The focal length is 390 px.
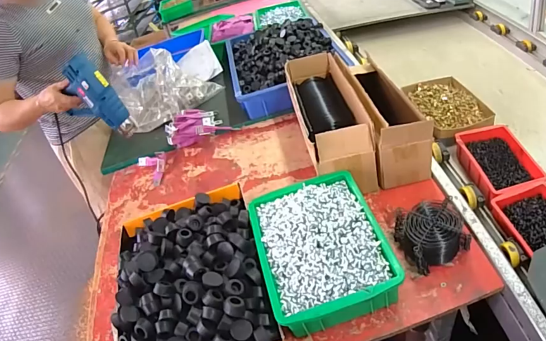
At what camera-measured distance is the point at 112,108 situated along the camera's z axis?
2.564ft

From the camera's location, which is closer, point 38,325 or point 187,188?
point 187,188

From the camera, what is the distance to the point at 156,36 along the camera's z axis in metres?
2.75

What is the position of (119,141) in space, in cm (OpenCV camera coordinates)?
(-43.7, -8.1, 103.4)

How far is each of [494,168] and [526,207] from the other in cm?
14.7

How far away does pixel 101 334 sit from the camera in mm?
596

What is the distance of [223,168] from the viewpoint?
0.84 meters

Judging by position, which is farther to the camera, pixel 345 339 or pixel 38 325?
pixel 38 325

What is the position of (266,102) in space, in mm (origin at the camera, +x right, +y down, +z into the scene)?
(-16, -159, 910)

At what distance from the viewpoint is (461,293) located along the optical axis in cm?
49.6

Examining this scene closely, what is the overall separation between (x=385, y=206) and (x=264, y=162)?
11.02 inches

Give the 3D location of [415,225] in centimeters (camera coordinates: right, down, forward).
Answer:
(21.3, 8.4, 55.3)

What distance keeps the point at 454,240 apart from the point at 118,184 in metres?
0.76

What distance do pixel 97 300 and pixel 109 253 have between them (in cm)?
11.2

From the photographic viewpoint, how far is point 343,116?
78.1 centimetres

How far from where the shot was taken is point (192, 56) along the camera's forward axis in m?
1.17

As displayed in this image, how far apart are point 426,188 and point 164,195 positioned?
540mm

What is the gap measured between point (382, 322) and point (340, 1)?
133.9 cm

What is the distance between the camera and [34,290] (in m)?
1.65

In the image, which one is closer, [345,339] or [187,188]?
[345,339]

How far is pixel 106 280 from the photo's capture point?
68.8cm

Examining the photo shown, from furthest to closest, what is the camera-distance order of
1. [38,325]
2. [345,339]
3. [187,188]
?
[38,325] → [187,188] → [345,339]

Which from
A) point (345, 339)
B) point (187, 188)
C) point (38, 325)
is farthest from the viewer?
point (38, 325)
